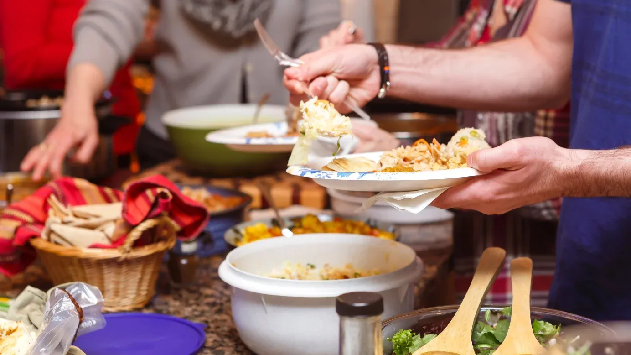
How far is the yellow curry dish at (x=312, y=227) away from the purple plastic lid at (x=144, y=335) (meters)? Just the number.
0.37
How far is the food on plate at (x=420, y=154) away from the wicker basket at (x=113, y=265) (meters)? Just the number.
0.49
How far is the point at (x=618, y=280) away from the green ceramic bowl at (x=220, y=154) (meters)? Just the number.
1.04
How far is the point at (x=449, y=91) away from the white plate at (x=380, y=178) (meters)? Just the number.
0.52
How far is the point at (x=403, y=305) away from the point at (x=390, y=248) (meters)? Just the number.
0.12
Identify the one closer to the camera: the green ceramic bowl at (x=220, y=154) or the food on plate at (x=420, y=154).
food on plate
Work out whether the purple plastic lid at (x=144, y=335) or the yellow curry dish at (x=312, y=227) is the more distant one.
yellow curry dish
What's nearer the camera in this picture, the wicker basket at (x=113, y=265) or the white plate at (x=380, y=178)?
white plate
